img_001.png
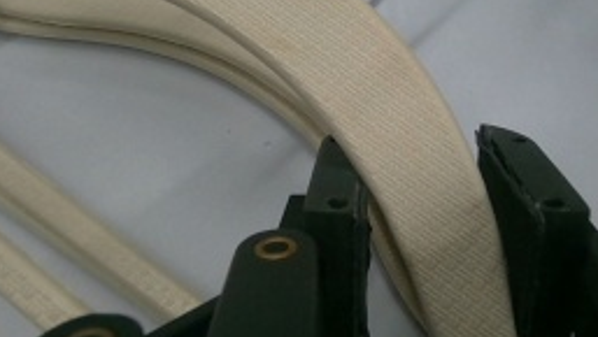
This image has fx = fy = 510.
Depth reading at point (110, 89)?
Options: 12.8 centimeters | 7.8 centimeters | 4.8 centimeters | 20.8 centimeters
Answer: 12.8 centimeters
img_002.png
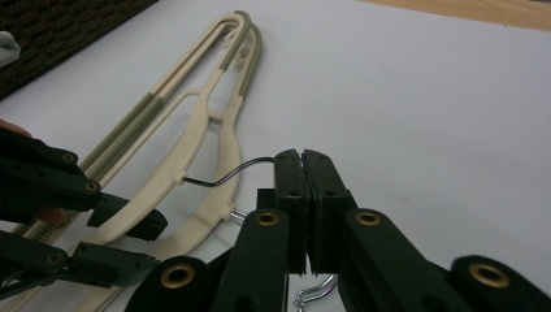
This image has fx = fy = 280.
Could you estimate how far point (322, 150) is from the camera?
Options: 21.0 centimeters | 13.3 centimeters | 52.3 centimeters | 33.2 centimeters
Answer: 21.0 centimeters
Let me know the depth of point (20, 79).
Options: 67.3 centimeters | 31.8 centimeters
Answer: 31.8 centimeters
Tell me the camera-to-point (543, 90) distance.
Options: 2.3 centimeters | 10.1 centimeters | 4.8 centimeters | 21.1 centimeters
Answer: 21.1 centimeters
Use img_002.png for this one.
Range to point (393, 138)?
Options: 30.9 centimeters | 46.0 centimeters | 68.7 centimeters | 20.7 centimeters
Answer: 20.7 centimeters
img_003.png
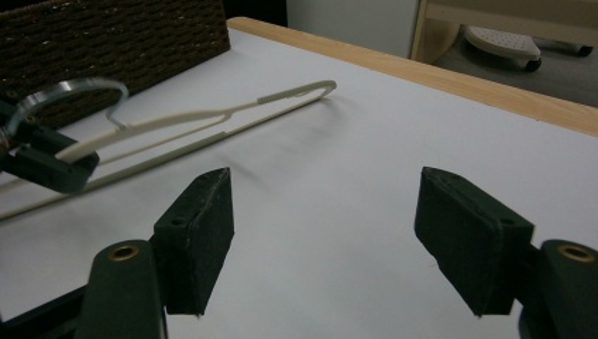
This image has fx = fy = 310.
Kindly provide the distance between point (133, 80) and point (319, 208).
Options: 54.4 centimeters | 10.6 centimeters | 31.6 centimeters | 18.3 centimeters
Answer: 31.6 centimeters
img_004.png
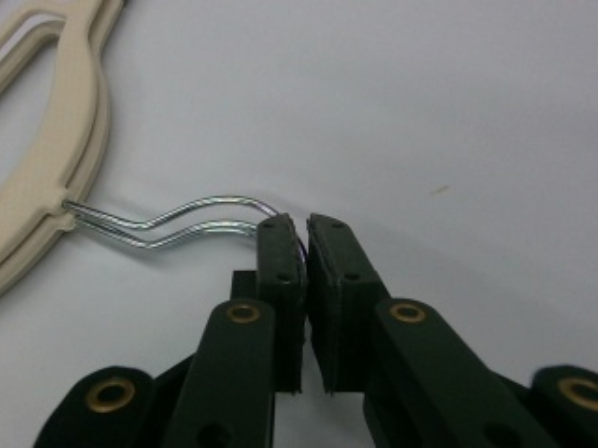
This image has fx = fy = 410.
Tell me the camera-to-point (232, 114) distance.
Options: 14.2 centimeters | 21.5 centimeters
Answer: 14.2 centimeters
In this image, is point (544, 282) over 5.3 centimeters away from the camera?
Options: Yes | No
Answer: Yes
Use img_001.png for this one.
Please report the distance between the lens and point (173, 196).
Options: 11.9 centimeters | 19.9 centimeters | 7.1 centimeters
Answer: 11.9 centimeters
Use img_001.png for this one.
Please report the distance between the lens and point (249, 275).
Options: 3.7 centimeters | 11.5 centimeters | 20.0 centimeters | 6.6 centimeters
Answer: 6.6 centimeters
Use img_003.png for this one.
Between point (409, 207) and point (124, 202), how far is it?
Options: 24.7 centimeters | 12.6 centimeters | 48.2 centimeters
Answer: 24.7 centimeters
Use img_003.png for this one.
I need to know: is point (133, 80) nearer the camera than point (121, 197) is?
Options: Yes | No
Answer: No
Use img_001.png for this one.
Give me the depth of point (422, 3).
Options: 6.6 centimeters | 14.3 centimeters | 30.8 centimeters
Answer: 14.3 centimeters
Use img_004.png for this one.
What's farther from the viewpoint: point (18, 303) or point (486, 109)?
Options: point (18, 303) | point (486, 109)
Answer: point (486, 109)
